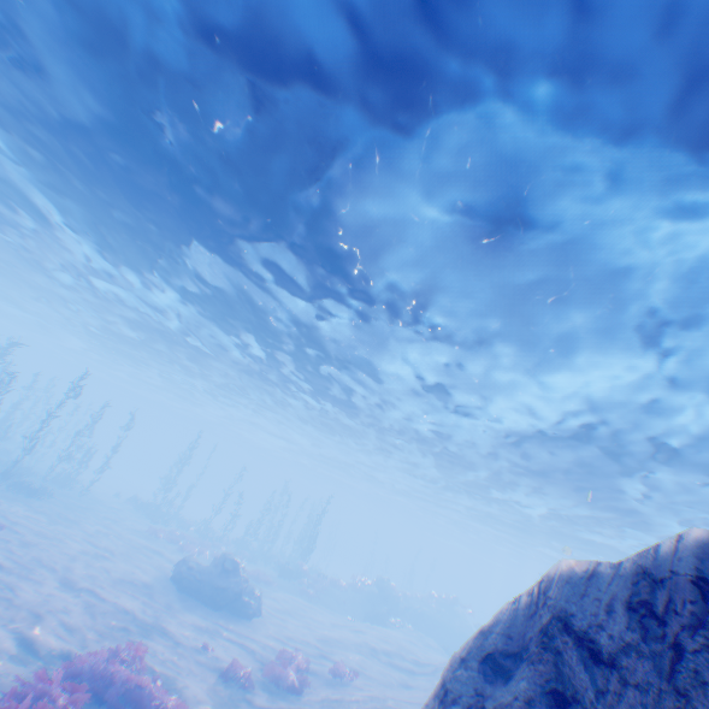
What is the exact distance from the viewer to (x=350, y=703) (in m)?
12.5

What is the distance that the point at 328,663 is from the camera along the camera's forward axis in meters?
17.4

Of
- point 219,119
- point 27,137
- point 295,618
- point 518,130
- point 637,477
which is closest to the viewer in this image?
point 518,130

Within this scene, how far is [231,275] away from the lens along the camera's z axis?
1591 centimetres

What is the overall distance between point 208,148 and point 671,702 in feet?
41.3

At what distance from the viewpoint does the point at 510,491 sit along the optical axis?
1085 inches

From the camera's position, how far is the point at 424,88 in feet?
22.5

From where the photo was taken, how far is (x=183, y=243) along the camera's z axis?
601 inches

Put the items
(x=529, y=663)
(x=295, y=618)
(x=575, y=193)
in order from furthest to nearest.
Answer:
(x=295, y=618)
(x=575, y=193)
(x=529, y=663)

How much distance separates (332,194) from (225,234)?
5305 mm

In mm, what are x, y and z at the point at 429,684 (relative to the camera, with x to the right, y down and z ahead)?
(3630, 16017, 18370)

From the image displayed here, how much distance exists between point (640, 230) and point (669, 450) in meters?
10.7

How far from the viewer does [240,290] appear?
55.3ft

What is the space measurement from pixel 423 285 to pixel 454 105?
522cm

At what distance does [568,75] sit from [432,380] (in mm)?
12292

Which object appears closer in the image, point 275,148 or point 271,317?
point 275,148

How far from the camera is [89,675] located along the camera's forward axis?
9.27 m

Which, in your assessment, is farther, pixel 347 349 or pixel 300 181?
pixel 347 349

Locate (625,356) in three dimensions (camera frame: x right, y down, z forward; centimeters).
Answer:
(753, 8, 1063)

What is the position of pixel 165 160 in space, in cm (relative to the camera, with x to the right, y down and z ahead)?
(-550, -563, 1137)

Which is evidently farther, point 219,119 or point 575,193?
point 219,119

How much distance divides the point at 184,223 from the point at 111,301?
16.3 meters

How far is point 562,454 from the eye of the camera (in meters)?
18.1
